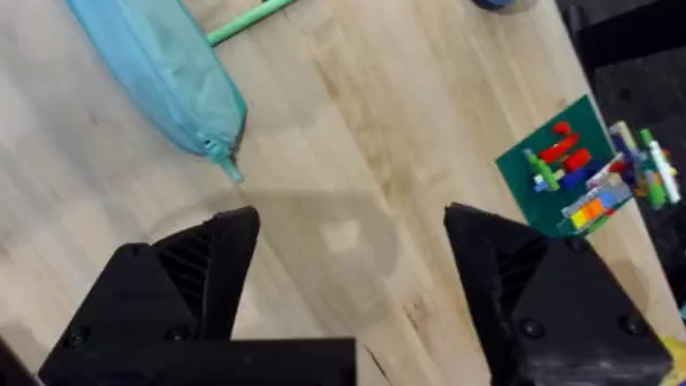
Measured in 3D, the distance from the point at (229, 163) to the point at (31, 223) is 7 inches.
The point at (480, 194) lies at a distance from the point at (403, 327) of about 7 inches.
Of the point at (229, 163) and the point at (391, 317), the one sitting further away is the point at (391, 317).
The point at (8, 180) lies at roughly 15 inches from the camera.
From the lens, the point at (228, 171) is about 15 inches away.
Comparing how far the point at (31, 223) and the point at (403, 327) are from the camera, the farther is the point at (403, 327).
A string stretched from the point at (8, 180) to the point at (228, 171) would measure 8 inches.
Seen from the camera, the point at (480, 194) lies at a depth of 20 inches.
